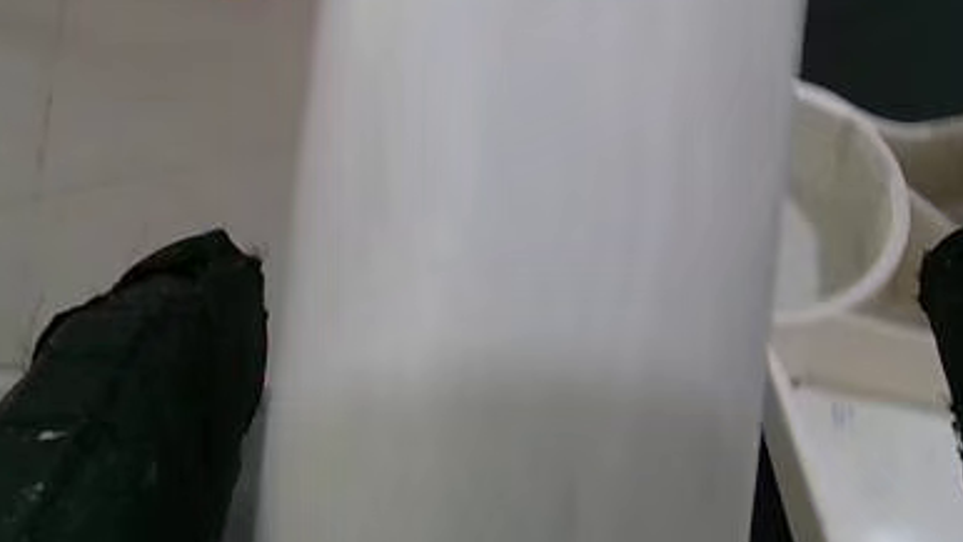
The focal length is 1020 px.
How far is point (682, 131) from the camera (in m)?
0.08
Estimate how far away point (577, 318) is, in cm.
7.6
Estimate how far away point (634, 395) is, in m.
0.08
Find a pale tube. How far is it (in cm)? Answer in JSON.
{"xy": [520, 333], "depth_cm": 7.6}
